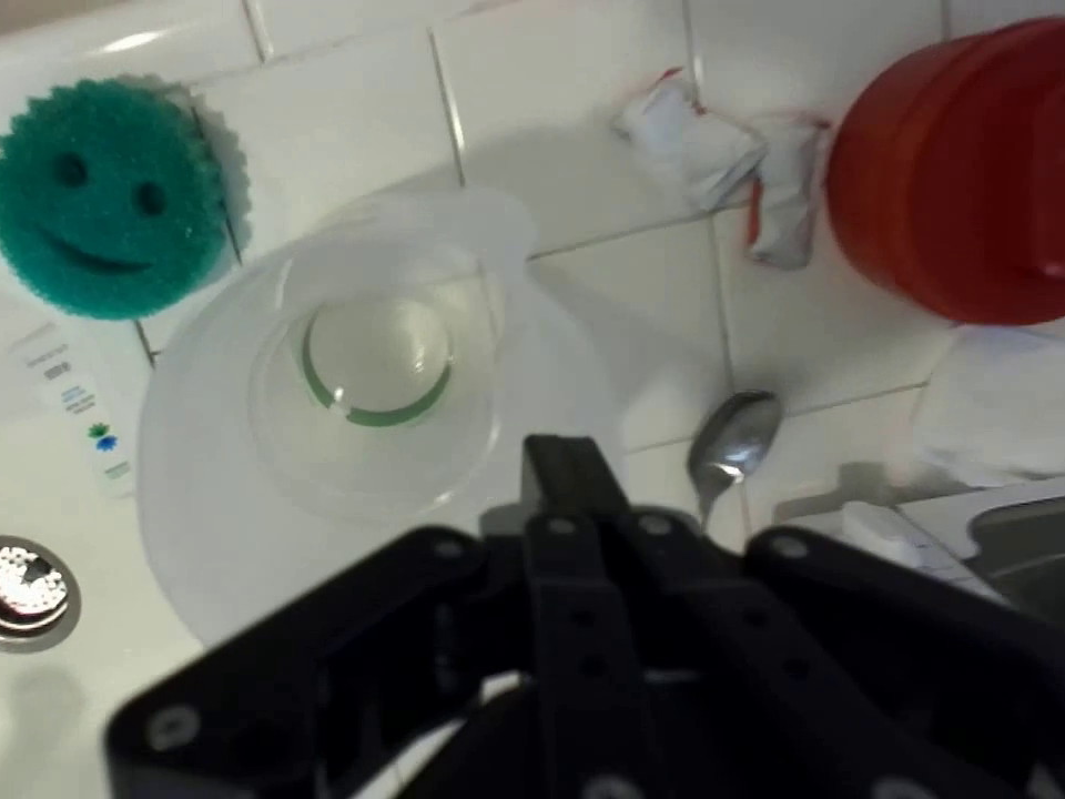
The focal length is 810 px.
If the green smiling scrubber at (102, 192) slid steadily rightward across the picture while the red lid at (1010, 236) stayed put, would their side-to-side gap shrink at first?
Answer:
yes
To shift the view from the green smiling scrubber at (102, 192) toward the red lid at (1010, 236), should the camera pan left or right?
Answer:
right
